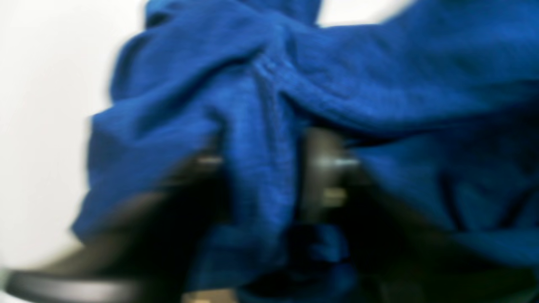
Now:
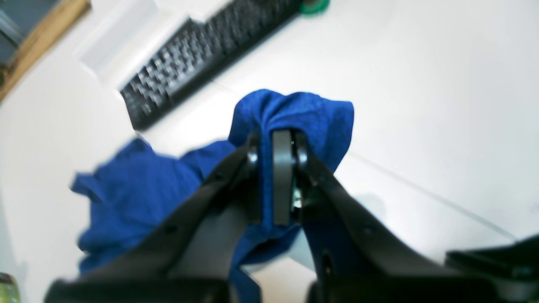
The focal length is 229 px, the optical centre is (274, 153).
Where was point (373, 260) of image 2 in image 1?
on the gripper
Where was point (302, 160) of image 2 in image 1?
moved
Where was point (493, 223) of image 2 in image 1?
out of view
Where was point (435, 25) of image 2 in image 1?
out of view
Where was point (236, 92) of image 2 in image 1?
out of view
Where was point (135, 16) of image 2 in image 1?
out of view
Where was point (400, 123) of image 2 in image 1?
out of view
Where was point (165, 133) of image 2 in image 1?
out of view
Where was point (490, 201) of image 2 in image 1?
out of view
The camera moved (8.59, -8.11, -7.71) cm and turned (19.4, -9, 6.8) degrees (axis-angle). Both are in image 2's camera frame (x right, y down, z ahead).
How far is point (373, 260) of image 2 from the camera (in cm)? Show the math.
In image 1: it moves with the camera, so can't triangulate
Depth by eye ≈ 5.2 cm
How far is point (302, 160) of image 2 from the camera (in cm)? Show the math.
In image 1: it moved, so can't triangulate
Depth by eye ≈ 9.5 cm
